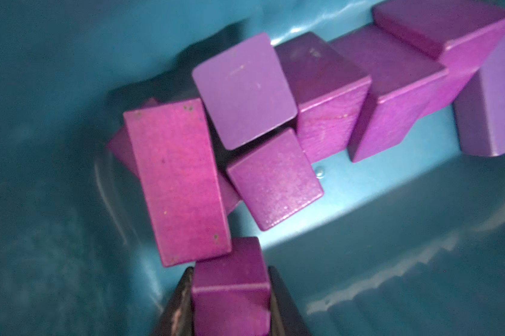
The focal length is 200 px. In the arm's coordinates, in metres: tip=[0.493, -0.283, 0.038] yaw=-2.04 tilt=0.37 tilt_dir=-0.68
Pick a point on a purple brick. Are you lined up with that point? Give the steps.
Purple brick: pixel (230, 275)
Where the gripper would land: (235, 276)
Error right in the picture ≈ -0.004 m
Error up in the picture ≈ 0.016 m
Picture right, in the arm's axes = (cos(yaw), sin(yaw)) = (cos(-2.04), sin(-2.04)) = (-0.452, -0.892)
Picture up, in the arm's axes = (-sin(yaw), cos(yaw)) = (0.892, -0.452)
Move = error right · picture right + error up · picture up = -0.004 · (-0.452, -0.892) + 0.016 · (0.892, -0.452) = (0.016, -0.004) m
Goal = tip + move = (0.493, -0.283) + (0.016, -0.004) = (0.509, -0.287) m
Length of the move = √(0.016² + (-0.004)²) = 0.016 m
Lined up (within 0.02 m)? 0.016 < 0.02, so yes
